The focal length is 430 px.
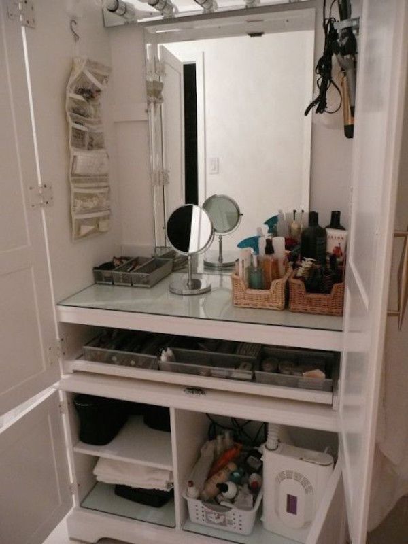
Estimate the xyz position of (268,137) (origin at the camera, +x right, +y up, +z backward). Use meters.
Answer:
(0.25, 0.52, -1.64)

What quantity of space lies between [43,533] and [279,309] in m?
1.12

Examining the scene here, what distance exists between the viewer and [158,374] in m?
1.40

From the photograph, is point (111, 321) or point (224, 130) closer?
point (111, 321)

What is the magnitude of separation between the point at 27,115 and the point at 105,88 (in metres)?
0.48

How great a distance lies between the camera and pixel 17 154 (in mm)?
1241

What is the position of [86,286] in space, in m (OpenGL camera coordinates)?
(-0.45, -0.06, -1.63)

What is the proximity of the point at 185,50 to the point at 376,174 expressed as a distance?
48.3 inches

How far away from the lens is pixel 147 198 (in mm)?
1841

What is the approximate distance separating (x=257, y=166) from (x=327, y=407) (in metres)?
0.92

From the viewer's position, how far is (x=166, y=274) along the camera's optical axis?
1.75 meters

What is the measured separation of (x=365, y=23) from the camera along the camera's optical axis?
0.93 m

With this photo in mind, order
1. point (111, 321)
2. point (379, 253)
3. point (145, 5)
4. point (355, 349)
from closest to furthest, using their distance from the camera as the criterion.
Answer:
1. point (379, 253)
2. point (355, 349)
3. point (111, 321)
4. point (145, 5)

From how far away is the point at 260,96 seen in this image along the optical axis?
1614 millimetres

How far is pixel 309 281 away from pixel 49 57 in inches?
42.4

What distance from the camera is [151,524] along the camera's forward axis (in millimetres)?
1573

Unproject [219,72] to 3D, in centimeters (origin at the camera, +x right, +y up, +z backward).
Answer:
(6, 77, -165)

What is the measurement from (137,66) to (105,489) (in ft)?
5.66

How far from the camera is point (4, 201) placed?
1209mm

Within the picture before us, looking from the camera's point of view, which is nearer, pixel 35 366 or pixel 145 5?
pixel 35 366

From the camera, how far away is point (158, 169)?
1.81 m

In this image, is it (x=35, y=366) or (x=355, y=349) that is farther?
(x=35, y=366)

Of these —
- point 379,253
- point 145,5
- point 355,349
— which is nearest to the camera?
point 379,253
